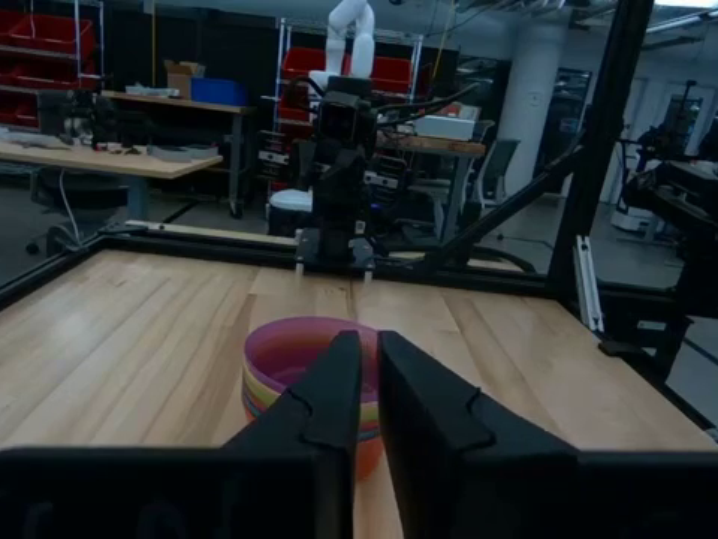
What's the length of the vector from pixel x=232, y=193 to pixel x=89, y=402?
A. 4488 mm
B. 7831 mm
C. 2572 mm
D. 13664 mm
A
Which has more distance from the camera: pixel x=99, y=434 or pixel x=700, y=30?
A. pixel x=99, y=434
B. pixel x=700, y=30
B
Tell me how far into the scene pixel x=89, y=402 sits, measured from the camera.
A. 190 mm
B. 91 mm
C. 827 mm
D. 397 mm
D
